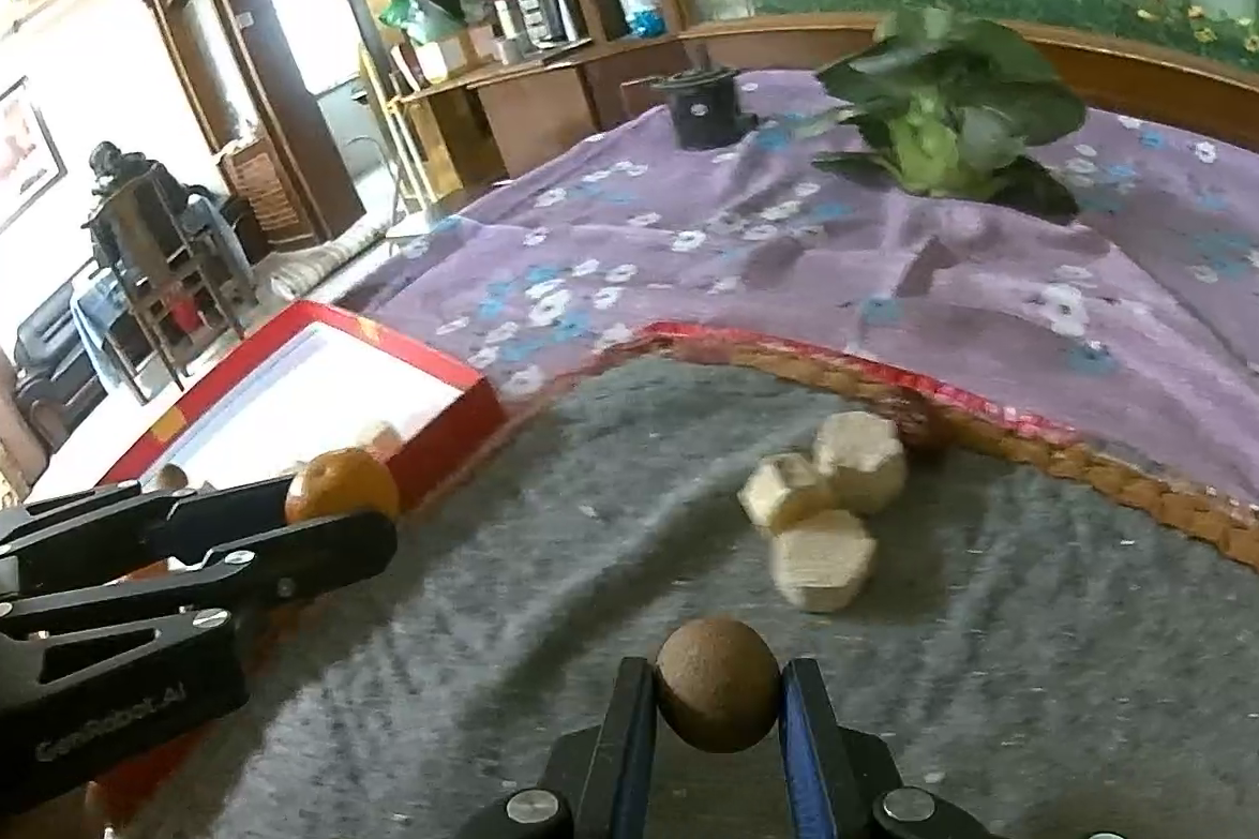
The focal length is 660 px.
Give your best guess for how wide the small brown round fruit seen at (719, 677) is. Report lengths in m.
0.021
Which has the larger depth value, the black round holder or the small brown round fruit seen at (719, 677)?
black round holder
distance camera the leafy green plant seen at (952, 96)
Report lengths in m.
0.286
